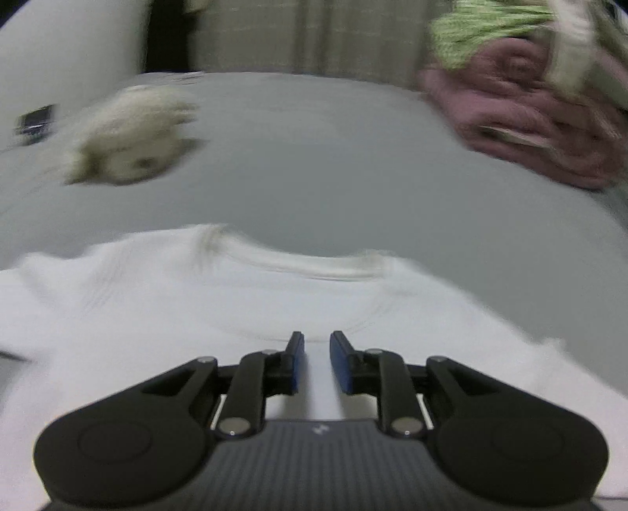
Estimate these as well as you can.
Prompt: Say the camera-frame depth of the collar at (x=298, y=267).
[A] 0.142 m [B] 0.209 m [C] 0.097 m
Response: [B] 0.209 m

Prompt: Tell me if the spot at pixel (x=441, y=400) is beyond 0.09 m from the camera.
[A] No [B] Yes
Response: [A] No

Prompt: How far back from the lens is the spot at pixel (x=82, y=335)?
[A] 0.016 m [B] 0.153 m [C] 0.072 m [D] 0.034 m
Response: [B] 0.153 m

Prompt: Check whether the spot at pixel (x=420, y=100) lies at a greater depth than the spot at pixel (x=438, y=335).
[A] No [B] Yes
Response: [B] Yes

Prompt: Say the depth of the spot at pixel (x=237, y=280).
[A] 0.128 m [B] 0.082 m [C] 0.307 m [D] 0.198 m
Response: [D] 0.198 m

